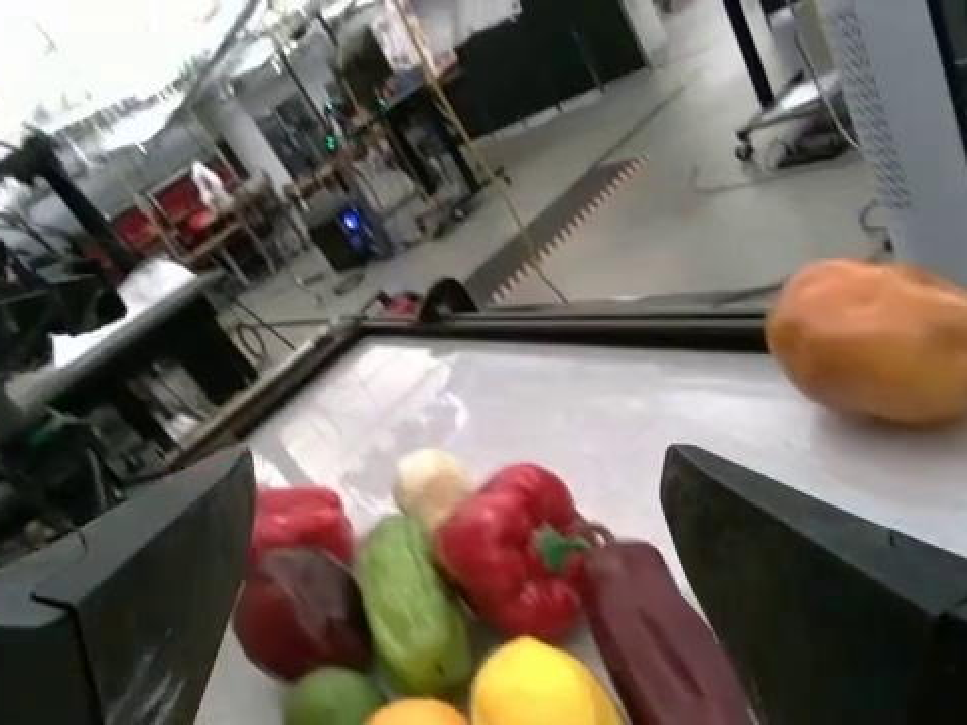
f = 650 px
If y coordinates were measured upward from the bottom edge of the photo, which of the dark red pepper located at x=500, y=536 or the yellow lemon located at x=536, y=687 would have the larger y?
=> The dark red pepper
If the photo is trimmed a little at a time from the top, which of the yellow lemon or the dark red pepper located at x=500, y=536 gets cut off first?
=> The dark red pepper
